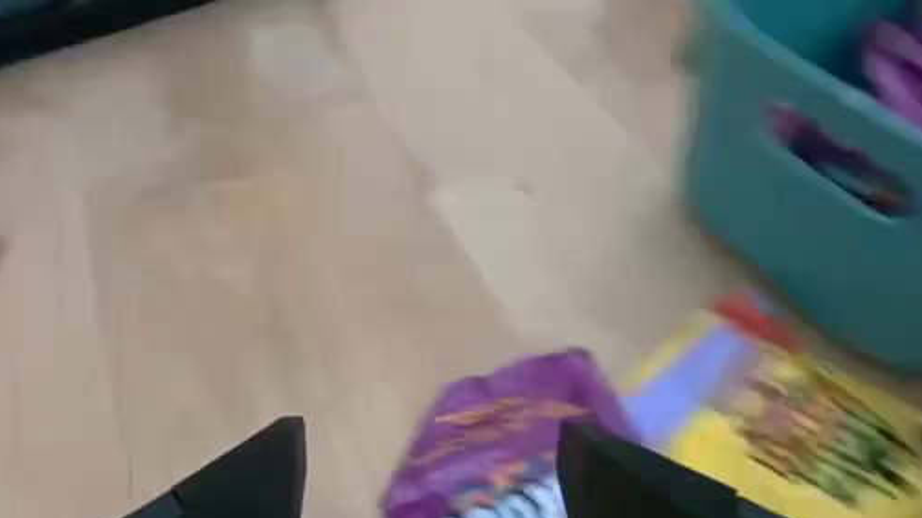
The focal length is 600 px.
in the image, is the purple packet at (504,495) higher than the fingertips No.
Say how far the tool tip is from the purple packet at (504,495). The gap is 72 millimetres.
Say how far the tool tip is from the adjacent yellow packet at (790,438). The gap is 121 millimetres.
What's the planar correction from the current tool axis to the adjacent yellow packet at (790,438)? Shift 105 millimetres right and 30 millimetres down.
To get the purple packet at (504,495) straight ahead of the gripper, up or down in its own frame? You'd move down.
